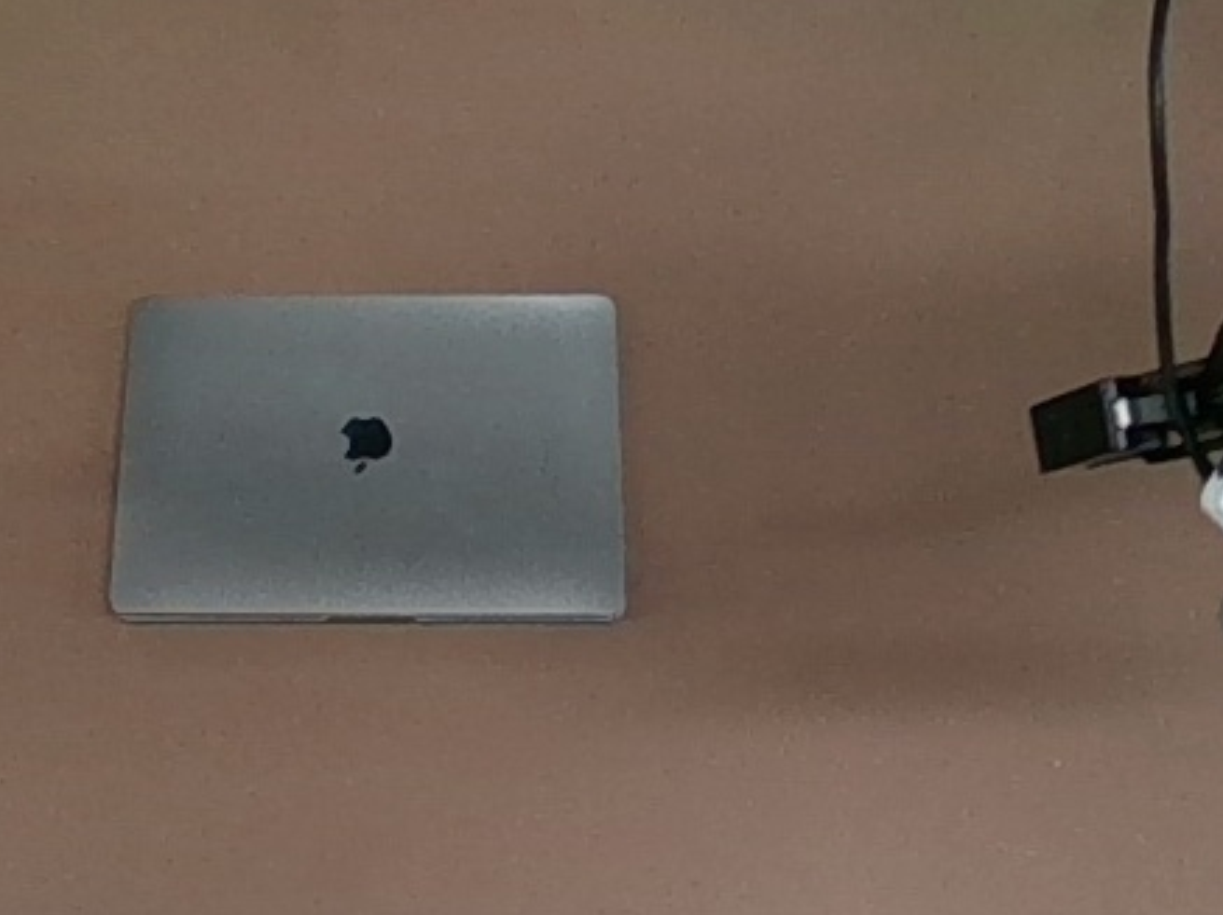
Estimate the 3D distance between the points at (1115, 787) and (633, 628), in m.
0.292
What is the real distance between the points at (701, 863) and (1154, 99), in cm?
59.5
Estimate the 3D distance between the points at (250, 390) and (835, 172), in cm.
40.9
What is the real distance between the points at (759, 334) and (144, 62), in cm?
44.5
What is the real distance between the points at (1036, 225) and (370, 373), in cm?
44.1
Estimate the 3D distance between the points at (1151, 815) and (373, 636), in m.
0.462
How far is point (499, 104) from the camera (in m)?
1.205
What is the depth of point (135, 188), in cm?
118.7
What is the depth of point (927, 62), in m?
1.215
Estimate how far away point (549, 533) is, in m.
1.088
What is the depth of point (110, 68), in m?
1.213
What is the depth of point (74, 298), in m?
1.162
